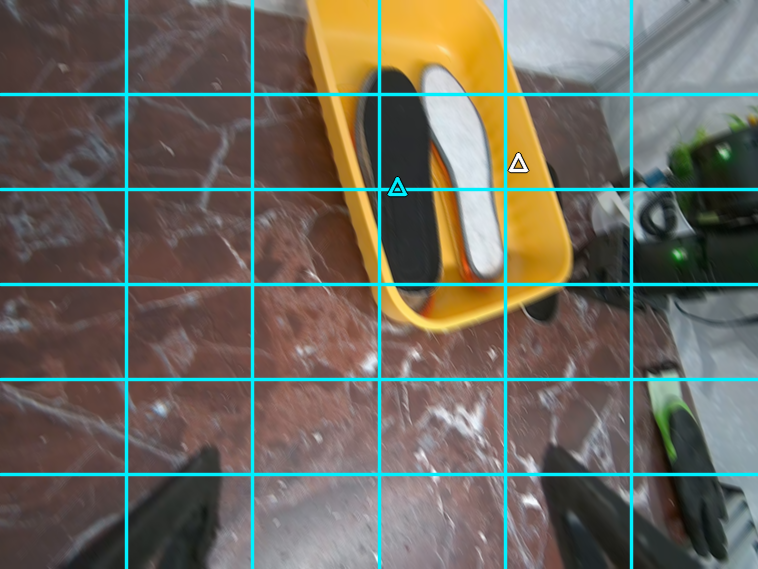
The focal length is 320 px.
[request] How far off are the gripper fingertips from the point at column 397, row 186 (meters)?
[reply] 0.269
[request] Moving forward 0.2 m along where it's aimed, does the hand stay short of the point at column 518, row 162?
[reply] yes
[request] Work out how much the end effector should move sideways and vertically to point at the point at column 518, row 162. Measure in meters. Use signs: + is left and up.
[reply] [-0.171, 0.033]
